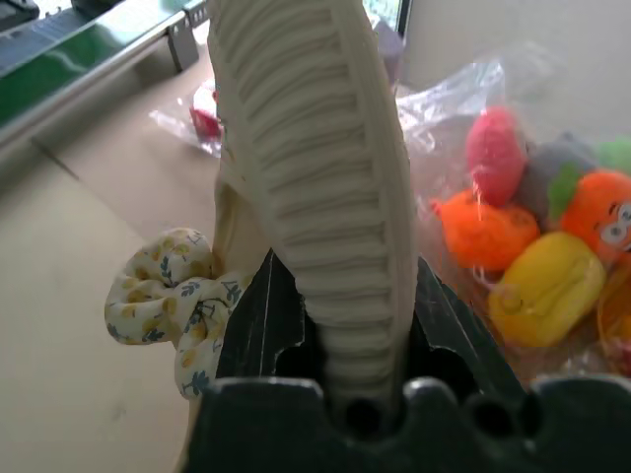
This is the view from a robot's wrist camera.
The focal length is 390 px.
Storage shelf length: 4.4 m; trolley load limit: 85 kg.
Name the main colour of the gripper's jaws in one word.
Black
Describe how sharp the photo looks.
Soft and slightly blurry
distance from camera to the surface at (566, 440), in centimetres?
4.8 cm.
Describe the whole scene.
A dark gripper holds a cream, ribbed item that looks like a shoe sole, with a knotted floral fabric piece beside it. To the right, clear plastic holds colourful plush-looking items, one with a face. A green and metallic edge is visible at the upper left, over a pale surface.
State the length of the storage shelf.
4.4 m
